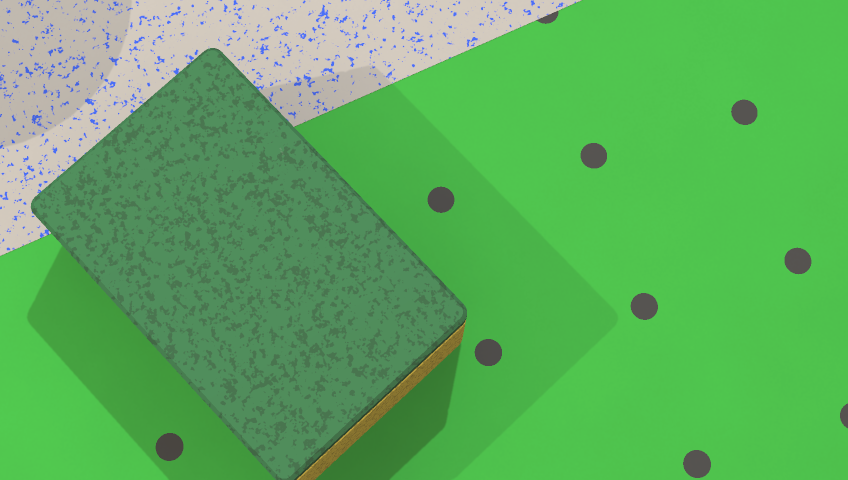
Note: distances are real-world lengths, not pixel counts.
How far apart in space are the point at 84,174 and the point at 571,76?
5.17 inches

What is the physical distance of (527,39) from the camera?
16.18 inches

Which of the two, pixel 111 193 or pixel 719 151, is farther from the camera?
pixel 719 151

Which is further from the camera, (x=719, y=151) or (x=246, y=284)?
(x=719, y=151)

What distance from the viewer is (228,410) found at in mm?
350

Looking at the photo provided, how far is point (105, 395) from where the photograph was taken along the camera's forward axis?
38.9 centimetres

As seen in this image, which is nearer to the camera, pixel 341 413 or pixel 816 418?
pixel 341 413

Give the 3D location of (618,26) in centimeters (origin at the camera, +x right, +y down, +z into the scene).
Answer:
(5.2, -5.7, 41.2)

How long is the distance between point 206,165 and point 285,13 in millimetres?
67

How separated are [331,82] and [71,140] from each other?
0.230ft

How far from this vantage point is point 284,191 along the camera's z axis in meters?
0.36

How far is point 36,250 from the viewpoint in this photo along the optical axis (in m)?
0.40

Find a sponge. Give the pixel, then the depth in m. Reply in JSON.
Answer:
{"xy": [253, 268], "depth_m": 0.357}

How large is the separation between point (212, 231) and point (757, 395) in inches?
5.67

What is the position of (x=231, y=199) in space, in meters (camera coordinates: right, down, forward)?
(-0.045, -0.010, 0.361)

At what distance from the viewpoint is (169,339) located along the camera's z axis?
0.35m

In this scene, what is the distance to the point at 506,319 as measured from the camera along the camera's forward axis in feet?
1.29

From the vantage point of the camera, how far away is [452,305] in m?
0.36
